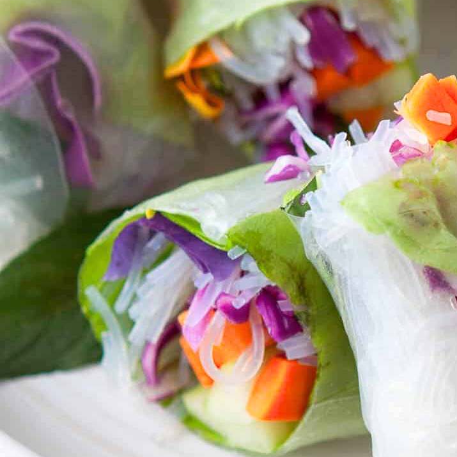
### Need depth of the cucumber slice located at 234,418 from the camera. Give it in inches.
10.6 in

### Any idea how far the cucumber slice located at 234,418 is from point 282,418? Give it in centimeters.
0.9 cm

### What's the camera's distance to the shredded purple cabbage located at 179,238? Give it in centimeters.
26.4 cm

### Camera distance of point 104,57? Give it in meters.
0.300 m

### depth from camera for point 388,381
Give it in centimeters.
23.8 cm

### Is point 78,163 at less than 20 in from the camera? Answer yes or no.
Yes

